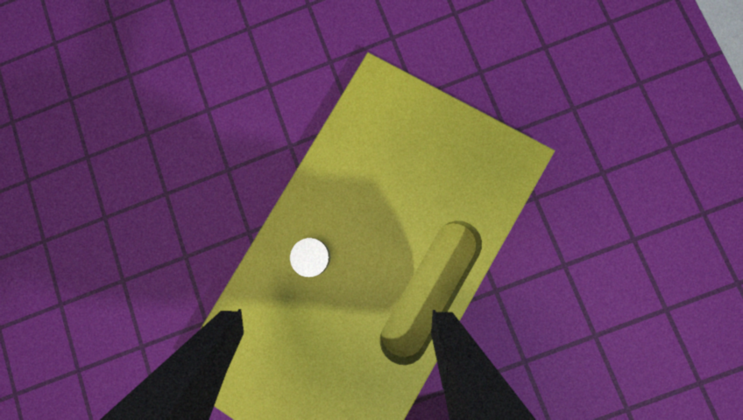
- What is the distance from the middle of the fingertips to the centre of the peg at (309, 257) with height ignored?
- roughly 2.6 centimetres
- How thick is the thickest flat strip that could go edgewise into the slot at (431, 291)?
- roughly 1.9 centimetres
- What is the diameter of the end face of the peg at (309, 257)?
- roughly 1.5 centimetres
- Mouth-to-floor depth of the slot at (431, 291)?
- roughly 1.4 centimetres
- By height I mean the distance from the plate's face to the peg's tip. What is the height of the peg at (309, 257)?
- roughly 0.6 centimetres
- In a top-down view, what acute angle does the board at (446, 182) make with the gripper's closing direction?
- roughly 60 deg
